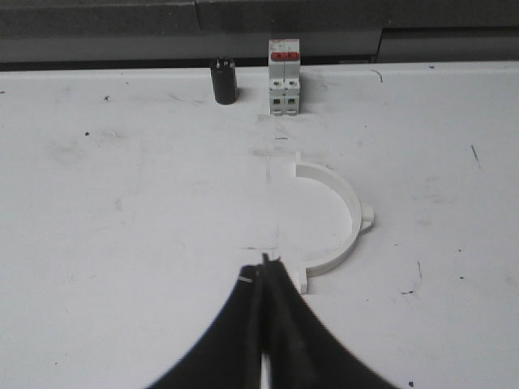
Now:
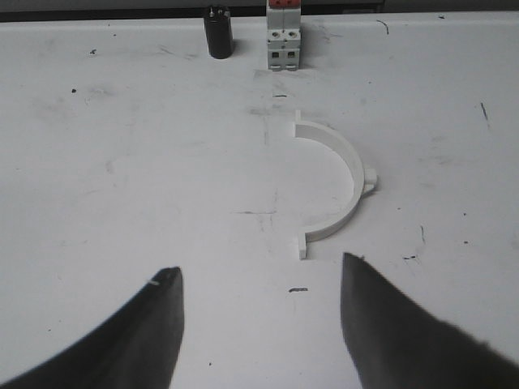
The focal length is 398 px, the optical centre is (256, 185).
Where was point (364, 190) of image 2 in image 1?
[362, 227]
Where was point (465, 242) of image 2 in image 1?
[461, 278]
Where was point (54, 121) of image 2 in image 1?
[68, 161]
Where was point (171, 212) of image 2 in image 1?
[177, 248]
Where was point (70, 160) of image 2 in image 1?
[81, 198]
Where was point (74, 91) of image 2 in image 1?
[87, 134]
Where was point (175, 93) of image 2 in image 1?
[183, 136]
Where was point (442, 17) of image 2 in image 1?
[432, 67]
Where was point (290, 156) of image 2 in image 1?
[291, 195]
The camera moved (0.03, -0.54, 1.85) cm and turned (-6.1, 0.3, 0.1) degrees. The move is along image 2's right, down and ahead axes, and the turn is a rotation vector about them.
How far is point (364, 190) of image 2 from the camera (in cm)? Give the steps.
Same point in image 1: (362, 227)
Lens distortion: small
With the camera's turn undone = (362, 227) rotated by (6.1, -0.3, -0.1) degrees = (359, 184)
Shift in y = 184 - 190 = -6 px, too small to triangulate
Depth ≈ 36.0 cm
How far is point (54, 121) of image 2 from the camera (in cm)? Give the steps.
Same point in image 1: (68, 161)
Lens distortion: small
With the camera's turn undone = (68, 161) rotated by (6.1, -0.3, -0.1) degrees = (63, 118)
Shift in x = 63 - 54 = 9 px, too small to triangulate
Depth ≈ 43.3 cm
